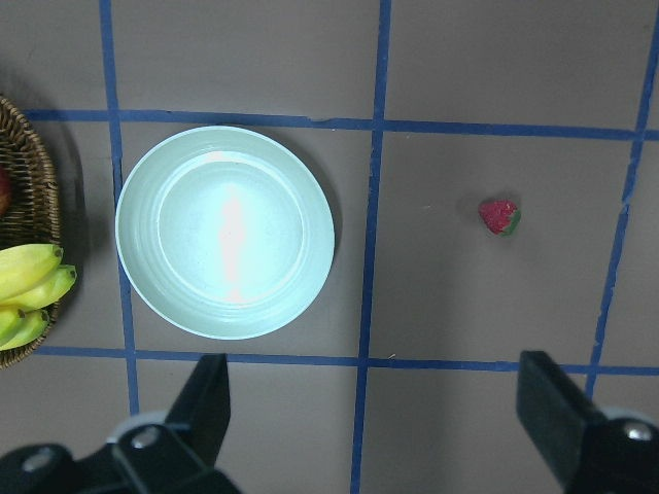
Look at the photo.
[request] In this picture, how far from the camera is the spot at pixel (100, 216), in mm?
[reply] 456
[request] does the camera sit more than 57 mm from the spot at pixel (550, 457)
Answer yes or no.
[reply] Yes
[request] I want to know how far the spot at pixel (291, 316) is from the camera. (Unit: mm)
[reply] 455
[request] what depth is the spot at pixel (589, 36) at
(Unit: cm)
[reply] 42.0
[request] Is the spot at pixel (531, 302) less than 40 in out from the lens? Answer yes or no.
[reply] Yes
